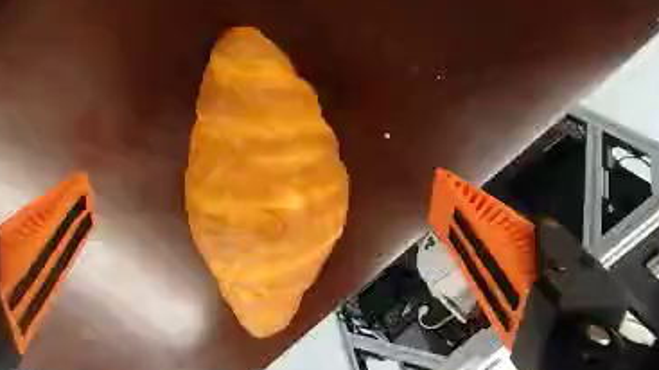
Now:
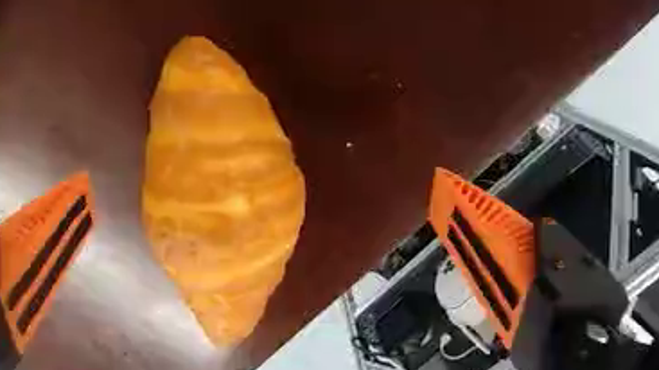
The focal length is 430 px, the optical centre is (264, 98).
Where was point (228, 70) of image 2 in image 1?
[279, 64]
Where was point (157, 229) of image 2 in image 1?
[203, 226]
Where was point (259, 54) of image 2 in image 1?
[301, 46]
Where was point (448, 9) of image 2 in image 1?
[491, 3]
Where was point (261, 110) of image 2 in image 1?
[310, 105]
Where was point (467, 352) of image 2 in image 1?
[444, 321]
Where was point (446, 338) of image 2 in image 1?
[424, 309]
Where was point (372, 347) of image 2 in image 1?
[355, 320]
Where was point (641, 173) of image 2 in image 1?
[612, 152]
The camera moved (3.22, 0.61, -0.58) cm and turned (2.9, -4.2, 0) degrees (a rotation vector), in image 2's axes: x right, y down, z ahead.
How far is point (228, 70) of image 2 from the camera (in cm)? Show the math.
Match in image 1: (279, 64)
Lens distortion: small
With the camera's turn undone = (279, 64) rotated by (-2.9, 4.2, 0) degrees = (311, 86)
Shift in x = 311 - 228 = 83 px
Pixels from centre = 311 - 264 = 47 px
Depth = (focal length × move right - pixels from centre × move ahead) / shift = (430 × 3.22 - 47 × (-0.58)) / 83 = (1384.6 - (-27.26)) / 83 = 1411.86 / 83 = 17.0 cm
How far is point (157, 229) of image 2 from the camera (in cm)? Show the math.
Match in image 1: (203, 226)
Lens distortion: small
With the camera's turn undone = (203, 226) rotated by (-2.9, 4.2, 0) degrees = (234, 249)
Shift in x = 234 - 157 = 77 px
Pixels from centre = 234 - 264 = -30 px
Depth = (focal length × move right - pixels from centre × move ahead) / shift = (430 × 3.22 - (-30) × (-0.58)) / 77 = (1384.6 - 17.4) / 77 = 1367.2 / 77 = 17.8 cm
